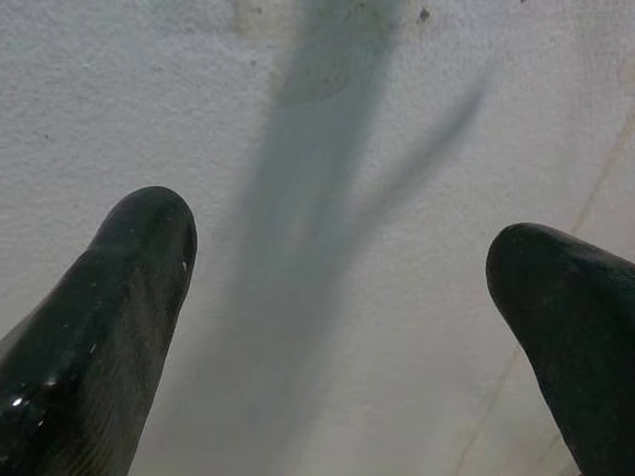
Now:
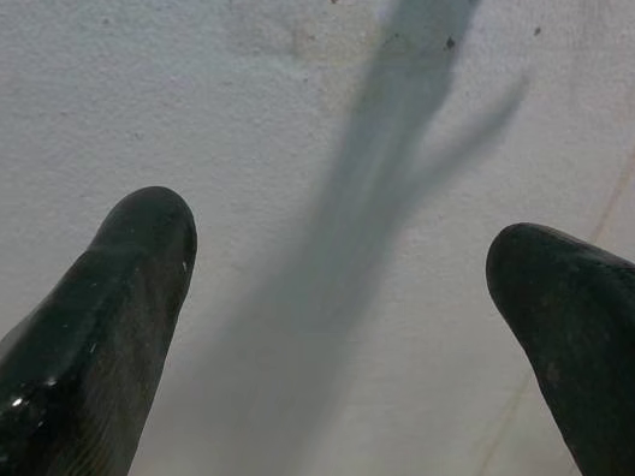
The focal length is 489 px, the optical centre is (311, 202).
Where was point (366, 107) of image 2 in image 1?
[328, 92]
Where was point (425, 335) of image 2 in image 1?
[402, 335]
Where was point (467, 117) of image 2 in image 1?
[445, 99]
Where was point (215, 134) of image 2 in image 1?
[147, 130]
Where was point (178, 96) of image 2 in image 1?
[95, 87]
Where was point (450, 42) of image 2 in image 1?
[424, 13]
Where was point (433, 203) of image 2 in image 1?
[409, 197]
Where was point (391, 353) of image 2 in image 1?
[367, 356]
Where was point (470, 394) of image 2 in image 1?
[451, 388]
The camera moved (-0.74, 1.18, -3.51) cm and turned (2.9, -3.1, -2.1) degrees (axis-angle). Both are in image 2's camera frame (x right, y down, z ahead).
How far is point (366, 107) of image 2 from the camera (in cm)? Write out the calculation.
Match in image 1: (328, 92)
Lens distortion: small
Without the rotation = (328, 92) rotated by (-2.9, 3.1, 2.1) degrees = (358, 119)
Parallax in y = 119 − 107 = 12 px
Pixels from centre = 119 − 202 = -83 px
Depth = (focal length × move down − pixels from centre × move ahead) / parallax = (489 × 1.18 − (-83) × (-3.51)) / 12 = (577.02 − 291.33) / 12 = 285.69 / 12 = 23.8 cm
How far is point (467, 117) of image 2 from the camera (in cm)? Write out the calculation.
Match in image 1: (445, 99)
Lens distortion: small
Without the rotation = (445, 99) rotated by (-2.9, 3.1, 2.1) degrees = (476, 129)
Parallax in y = 129 − 117 = 12 px
Pixels from centre = 129 − 202 = -73 px
Depth = (focal length × move down − pixels from centre × move ahead) / parallax = (489 × 1.18 − (-73) × (-3.51)) / 12 = (577.02 − 256.23) / 12 = 320.79 / 12 = 26.7 cm
